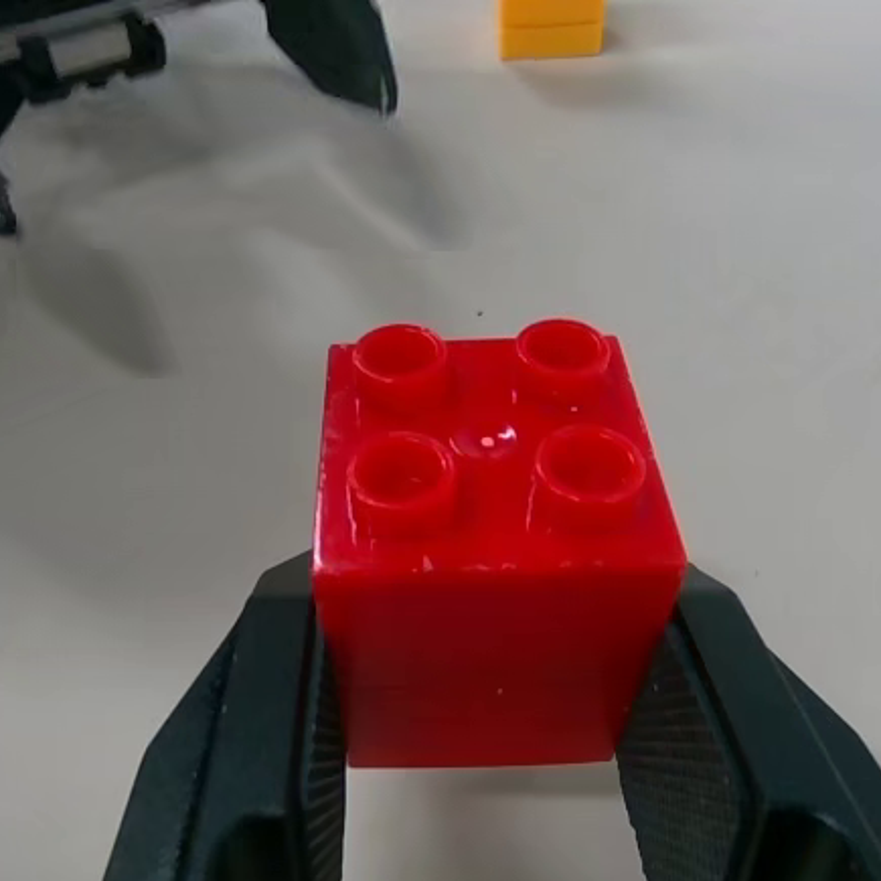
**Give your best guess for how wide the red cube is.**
0.031 m

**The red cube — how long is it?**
0.046 m

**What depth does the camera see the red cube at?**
0.068 m

